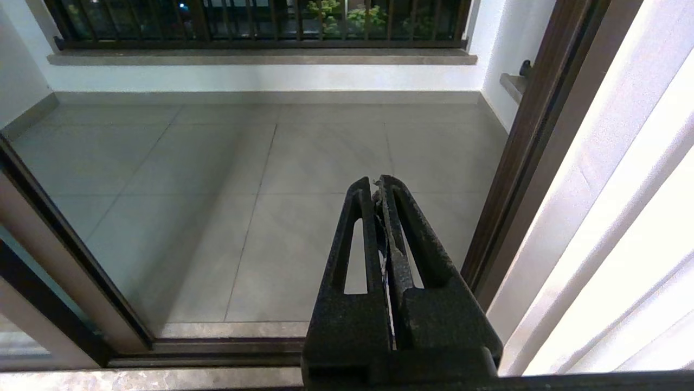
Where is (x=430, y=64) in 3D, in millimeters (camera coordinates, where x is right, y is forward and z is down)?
(439, 1878, -710)

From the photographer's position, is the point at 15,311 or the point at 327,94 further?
the point at 327,94

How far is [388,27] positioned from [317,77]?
460 mm

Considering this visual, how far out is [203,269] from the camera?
119.5cm

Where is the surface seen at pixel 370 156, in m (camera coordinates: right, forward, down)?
(0.096, 1.602, -0.182)

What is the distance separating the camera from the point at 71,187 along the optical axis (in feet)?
4.82

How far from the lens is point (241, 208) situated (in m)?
1.39

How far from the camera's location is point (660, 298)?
377 mm

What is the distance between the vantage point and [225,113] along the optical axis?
1.84m

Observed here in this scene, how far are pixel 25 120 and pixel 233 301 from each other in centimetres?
163.5

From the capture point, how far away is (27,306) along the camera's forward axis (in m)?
0.74

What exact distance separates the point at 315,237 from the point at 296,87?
1039 mm

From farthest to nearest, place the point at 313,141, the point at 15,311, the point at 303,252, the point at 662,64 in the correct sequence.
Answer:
the point at 313,141 → the point at 303,252 → the point at 15,311 → the point at 662,64

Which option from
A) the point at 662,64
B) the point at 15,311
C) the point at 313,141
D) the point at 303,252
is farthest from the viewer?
the point at 313,141

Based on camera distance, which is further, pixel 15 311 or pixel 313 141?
pixel 313 141

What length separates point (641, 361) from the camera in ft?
1.39

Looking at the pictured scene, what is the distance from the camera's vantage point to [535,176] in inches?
19.73

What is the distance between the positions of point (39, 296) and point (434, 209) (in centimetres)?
120.4

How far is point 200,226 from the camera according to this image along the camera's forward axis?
131.9 cm

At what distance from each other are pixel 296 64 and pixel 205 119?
0.56 m

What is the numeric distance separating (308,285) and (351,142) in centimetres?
77.8

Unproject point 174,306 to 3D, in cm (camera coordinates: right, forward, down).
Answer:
(-55.9, 110.6, 35.0)

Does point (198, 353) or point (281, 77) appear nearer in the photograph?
point (198, 353)
